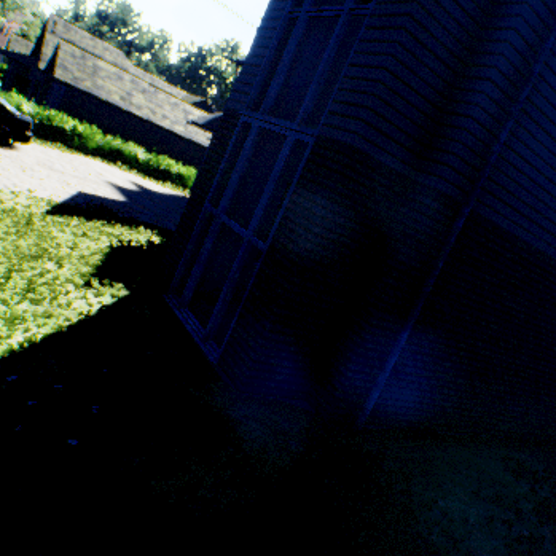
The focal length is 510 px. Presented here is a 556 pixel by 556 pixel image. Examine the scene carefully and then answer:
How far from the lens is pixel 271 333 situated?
6.78m

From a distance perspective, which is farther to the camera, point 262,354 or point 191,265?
point 191,265

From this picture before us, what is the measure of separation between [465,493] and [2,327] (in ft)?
21.2

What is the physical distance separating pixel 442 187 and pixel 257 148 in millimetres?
4509

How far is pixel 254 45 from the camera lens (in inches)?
367

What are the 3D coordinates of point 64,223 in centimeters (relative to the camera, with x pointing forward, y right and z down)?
(1281, -494, -126)

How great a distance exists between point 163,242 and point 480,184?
9.23 meters

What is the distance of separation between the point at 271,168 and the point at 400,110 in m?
4.20

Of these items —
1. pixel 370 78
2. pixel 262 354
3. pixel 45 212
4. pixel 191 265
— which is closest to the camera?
pixel 370 78

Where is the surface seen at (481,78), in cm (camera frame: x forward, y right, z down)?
(628, 261, -255)

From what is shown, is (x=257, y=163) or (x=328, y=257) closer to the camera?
(x=328, y=257)

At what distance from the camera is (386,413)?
7.65 m

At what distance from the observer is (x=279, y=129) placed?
7.80 metres

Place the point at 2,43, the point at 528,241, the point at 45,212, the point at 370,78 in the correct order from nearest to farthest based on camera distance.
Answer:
the point at 370,78 → the point at 528,241 → the point at 45,212 → the point at 2,43

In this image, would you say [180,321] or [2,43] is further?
[2,43]

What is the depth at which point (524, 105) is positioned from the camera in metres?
6.62

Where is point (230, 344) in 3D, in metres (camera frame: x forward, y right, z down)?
(7.39, -0.66, 0.95)

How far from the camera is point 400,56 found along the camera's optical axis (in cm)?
611

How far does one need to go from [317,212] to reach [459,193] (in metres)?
1.98

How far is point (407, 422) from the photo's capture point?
799 cm

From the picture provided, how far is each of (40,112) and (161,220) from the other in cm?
1792

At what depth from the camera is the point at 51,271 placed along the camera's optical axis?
974 cm

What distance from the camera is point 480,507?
6.33 meters
